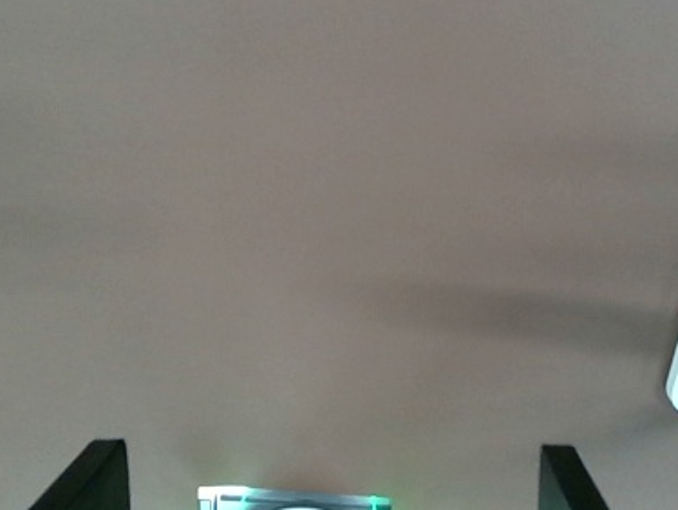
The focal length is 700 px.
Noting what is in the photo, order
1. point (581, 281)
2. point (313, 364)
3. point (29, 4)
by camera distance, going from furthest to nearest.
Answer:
point (313, 364)
point (581, 281)
point (29, 4)

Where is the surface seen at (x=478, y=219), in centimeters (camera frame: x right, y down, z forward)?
(12.0, -3.1, 59.6)

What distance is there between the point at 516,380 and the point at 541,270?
0.117 meters

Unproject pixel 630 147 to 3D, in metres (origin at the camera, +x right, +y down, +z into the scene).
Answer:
(0.243, -0.090, 0.562)

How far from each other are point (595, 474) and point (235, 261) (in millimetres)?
419

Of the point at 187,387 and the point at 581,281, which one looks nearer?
the point at 581,281

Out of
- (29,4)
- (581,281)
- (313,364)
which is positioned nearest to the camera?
(29,4)

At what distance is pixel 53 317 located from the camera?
25.91 inches

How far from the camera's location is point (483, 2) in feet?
1.709

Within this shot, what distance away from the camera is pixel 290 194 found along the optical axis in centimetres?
59.6

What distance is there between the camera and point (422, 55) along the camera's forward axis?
541 mm

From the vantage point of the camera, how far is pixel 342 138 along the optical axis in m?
0.573

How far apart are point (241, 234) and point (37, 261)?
0.184 meters

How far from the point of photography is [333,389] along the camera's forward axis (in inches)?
26.61

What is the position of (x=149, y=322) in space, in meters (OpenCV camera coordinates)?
(-0.172, 0.061, 0.656)

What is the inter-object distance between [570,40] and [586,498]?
1.567ft

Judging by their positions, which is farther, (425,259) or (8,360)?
(8,360)

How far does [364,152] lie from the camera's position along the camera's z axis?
57.7 cm

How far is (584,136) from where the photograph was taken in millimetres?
561

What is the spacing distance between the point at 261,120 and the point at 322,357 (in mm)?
229

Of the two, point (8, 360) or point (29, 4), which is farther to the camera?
point (8, 360)

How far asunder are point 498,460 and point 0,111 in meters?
0.553

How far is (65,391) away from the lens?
69.2 cm
